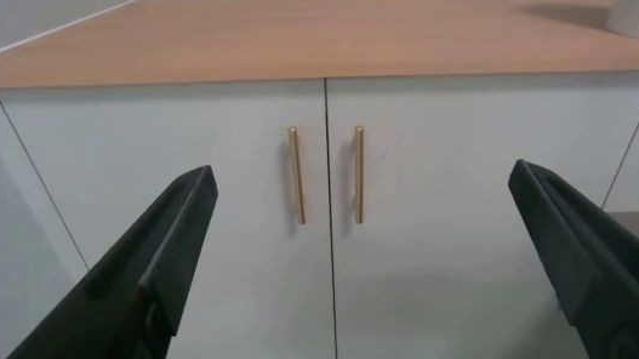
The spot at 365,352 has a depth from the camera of 744 millimeters.
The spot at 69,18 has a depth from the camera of 649 millimeters.
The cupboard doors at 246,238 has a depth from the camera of 571 millimeters.
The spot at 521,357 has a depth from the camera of 756 millimeters.
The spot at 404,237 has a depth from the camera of 567 millimeters.
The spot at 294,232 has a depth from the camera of 563 millimeters.
